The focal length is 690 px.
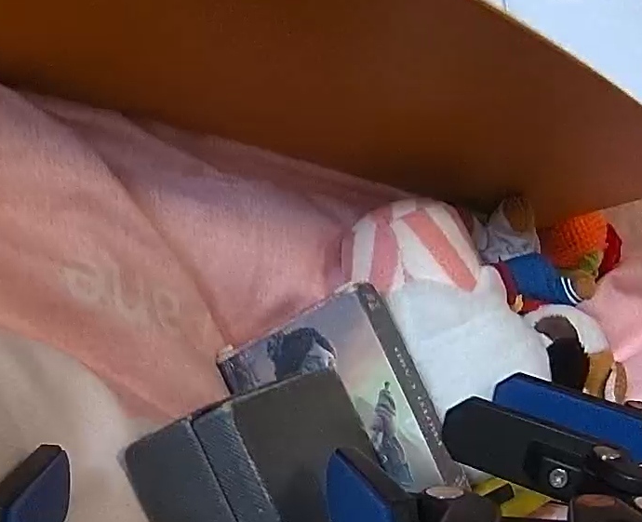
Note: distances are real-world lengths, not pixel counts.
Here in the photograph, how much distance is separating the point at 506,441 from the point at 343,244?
11.4 cm

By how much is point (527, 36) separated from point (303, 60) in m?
0.068

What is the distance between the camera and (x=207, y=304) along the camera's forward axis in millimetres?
233

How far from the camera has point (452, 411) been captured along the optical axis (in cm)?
20.5

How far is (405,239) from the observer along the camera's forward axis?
25.6 cm

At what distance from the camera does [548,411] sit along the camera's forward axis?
0.702 feet

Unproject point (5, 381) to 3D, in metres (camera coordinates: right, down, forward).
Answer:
(-0.075, 0.029, 0.152)

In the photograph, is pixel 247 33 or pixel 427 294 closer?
pixel 247 33

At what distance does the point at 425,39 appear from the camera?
0.196m

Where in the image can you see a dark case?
(251, 513)

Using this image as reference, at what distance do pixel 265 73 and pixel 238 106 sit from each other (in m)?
0.024

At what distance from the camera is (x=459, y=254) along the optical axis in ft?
0.841

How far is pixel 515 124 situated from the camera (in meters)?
0.246

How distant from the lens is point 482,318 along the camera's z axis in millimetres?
247

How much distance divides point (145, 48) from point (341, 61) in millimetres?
59

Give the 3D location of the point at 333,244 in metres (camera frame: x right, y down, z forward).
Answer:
(0.005, -0.007, 0.281)

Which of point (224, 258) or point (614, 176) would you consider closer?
point (224, 258)

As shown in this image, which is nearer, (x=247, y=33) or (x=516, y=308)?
(x=247, y=33)
